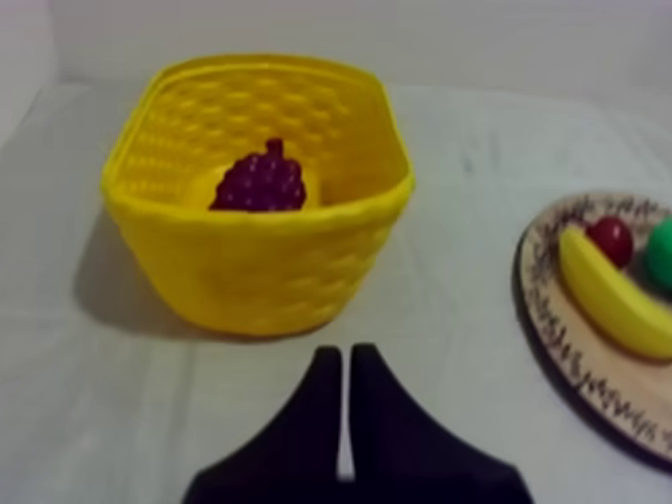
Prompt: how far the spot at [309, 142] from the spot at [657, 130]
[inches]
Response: ~22.1 in

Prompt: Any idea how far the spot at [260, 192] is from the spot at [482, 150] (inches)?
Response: Around 11.2 in.

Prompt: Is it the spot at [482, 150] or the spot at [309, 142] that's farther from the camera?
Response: The spot at [482, 150], by depth.

